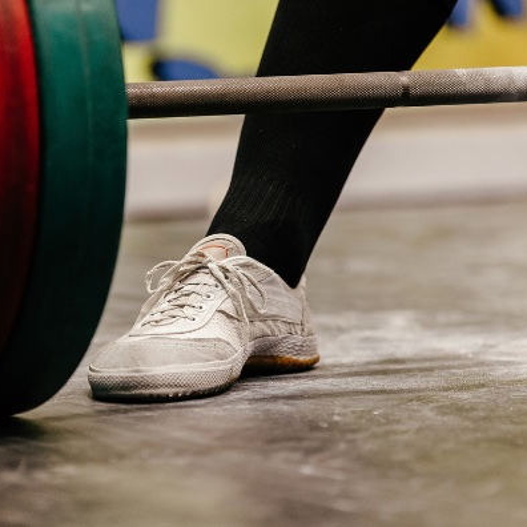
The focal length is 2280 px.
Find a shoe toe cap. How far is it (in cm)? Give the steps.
Pixel: (161, 353)
Edge pixels: (93, 361), (237, 350)
Apparent size = sqrt((237 - 93)^2 + (361 - 350)^2) = 144 px
True size: about 11.8 cm
Depth = focal length * true size / apparent size = 2280 * 11.8 / 144 = 186.8 cm
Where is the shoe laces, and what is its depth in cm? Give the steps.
Pixel: (197, 289)
Edge pixels: (148, 292), (257, 282)
Apparent size = sqrt((257 - 148)^2 + (292 - 282)^2) = 109 px
True size: about 9.4 cm
Depth = focal length * true size / apparent size = 2280 * 9.4 / 109 = 196.6 cm
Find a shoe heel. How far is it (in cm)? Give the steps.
Pixel: (281, 355)
Edge pixels: (245, 362), (316, 349)
Apparent size = sqrt((316 - 245)^2 + (362 - 349)^2) = 72 px
True size: about 6.3 cm
Depth = focal length * true size / apparent size = 2280 * 6.3 / 72 = 199.5 cm
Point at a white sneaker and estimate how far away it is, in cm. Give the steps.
Pixel: (208, 328)
Edge pixels: (88, 375), (304, 288)
Apparent size = sqrt((304 - 88)^2 + (375 - 288)^2) = 233 px
True size: about 19.9 cm
Depth = focal length * true size / apparent size = 2280 * 19.9 / 233 = 194.7 cm
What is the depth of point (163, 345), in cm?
187.4
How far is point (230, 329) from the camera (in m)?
1.934
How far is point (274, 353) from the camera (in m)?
1.987
